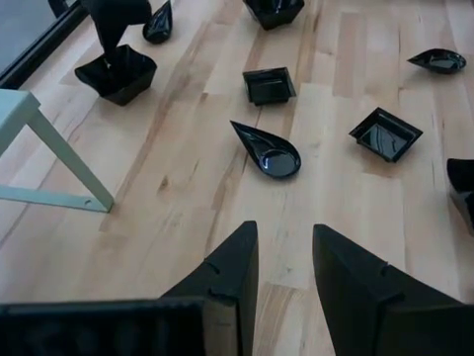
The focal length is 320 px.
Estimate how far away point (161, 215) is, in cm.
33.6
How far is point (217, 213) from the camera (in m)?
0.34
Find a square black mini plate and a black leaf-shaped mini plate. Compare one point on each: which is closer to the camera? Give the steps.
Square black mini plate: pixel (385, 133), depth ≈ 37.6 cm
Black leaf-shaped mini plate: pixel (441, 60), depth ≈ 44.3 cm
Compare the depths: 37.6 < 44.3
Closer: square black mini plate
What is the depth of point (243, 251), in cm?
8.1
